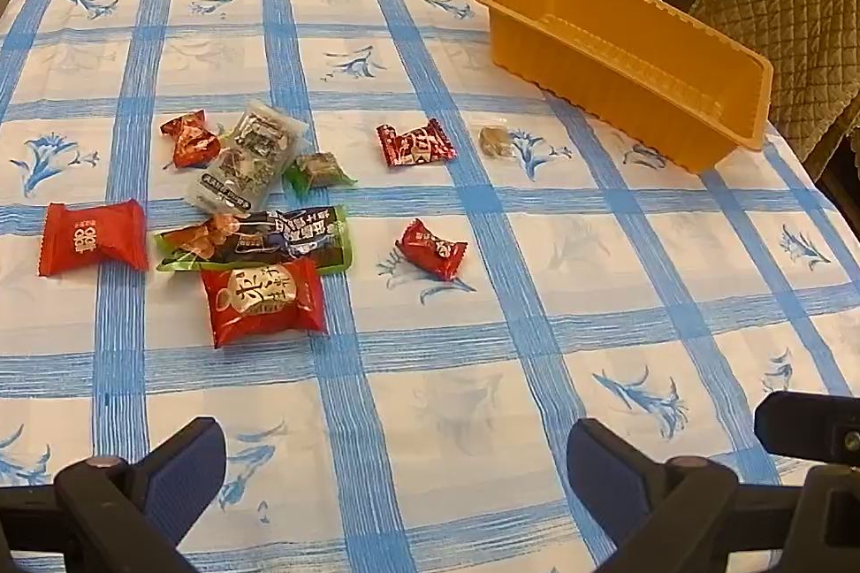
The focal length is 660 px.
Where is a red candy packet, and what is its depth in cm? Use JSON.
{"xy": [82, 237], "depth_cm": 34.0}
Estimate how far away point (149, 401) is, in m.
0.311
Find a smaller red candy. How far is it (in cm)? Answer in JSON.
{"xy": [430, 253], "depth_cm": 39.0}
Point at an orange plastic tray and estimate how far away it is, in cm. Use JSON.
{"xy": [657, 93], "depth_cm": 47.4}
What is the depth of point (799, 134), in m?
0.965
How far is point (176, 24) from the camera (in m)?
0.534
